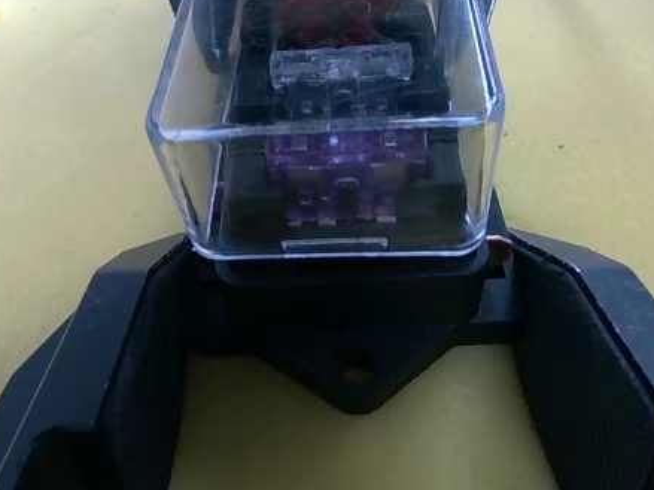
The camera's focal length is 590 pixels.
How far is it from the spot at <499, 474> over to the fuse box seen at <335, 294>?
(1) 6.0 centimetres (2) 3.6 centimetres
Answer:
(2) 3.6 centimetres
Tell me how far into the scene the fuse box seen at <335, 294> sits, measured from the camera.
(1) 1.4 centimetres (2) 2.4 centimetres (3) 7.9 centimetres (4) 4.4 centimetres
Answer:
(3) 7.9 centimetres
Quick one: depth of the spot at <528, 253>?
(1) 17.5 centimetres (2) 8.4 centimetres (3) 36.3 centimetres (4) 75.2 centimetres
Answer:
(2) 8.4 centimetres
How far are the spot at <528, 253> and the spot at <169, 431> from each other?
(1) 5.5 centimetres (2) 10.1 centimetres
Answer:
(1) 5.5 centimetres
What is the direct line distance between the spot at <616, 347> and the spot at <52, 364>?
(1) 6.1 centimetres (2) 4.2 centimetres
Answer:
(1) 6.1 centimetres
